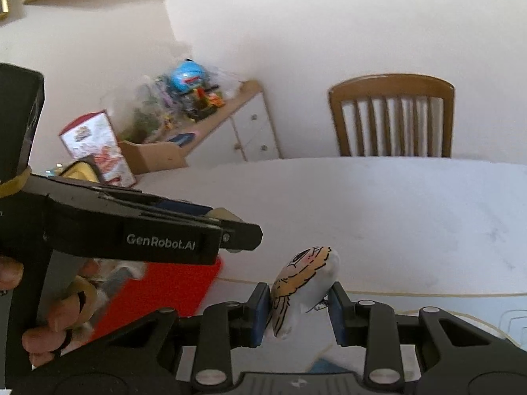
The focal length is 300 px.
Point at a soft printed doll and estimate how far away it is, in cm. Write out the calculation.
Pixel: (301, 283)
Edges: (280, 270), (316, 305)
Size in the image = √((316 - 280)² + (305 - 270)²) = 50 px
Physical size ≈ 2.3 cm
Depth = focal length × physical size / size in the image = 300 × 2.3 / 50 = 13.8 cm
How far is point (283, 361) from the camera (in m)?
0.269
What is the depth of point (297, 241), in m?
0.402
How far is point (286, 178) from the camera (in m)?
0.538
